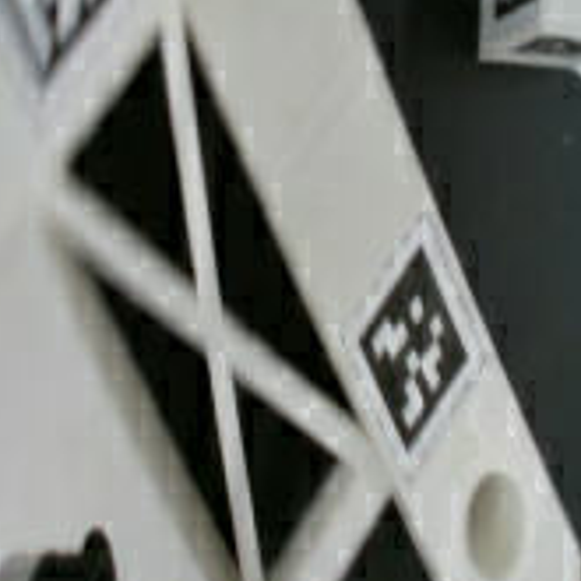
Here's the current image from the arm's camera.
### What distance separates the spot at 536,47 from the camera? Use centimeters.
14.3

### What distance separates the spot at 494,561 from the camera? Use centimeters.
13.6

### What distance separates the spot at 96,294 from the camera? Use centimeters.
14.1

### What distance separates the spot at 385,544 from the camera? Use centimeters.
16.2

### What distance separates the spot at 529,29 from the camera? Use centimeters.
13.4

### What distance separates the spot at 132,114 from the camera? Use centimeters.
14.2

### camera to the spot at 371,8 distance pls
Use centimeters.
15.3

